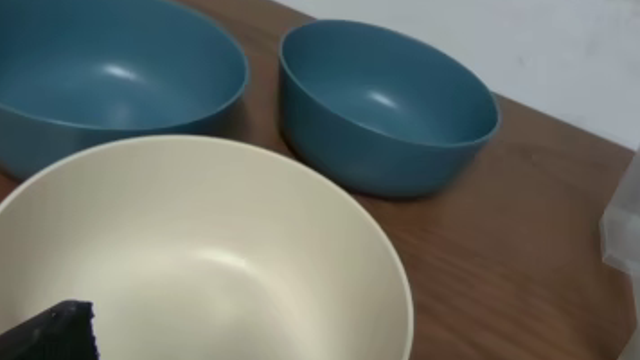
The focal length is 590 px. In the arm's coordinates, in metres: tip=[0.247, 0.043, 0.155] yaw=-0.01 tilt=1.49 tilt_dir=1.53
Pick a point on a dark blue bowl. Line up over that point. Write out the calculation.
Dark blue bowl: pixel (389, 112)
Spot straight below the gripper: below the image
Error right in the image ≈ 0.077 m
Error up in the image ≈ 0.362 m
Image right, in the arm's axes = (cos(yaw), sin(yaw)) = (cos(-0.01), sin(-0.01)) = (1.000, -0.010)
Image up, in the arm's axes = (-sin(yaw), cos(yaw)) = (0.010, 1.000)
Move = error right × image right + error up × image up = 0.077 × (1.000, -0.010) + 0.362 × (0.010, 1.000) = (0.081, 0.361) m
Target = tip + move = (0.247, 0.043) + (0.081, 0.361) = (0.328, 0.404) m
Distance to move = √(0.081² + 0.361²) = 0.370 m
Lined up before moving (within 0.02 m)? 0.370 ≥ 0.02, so no
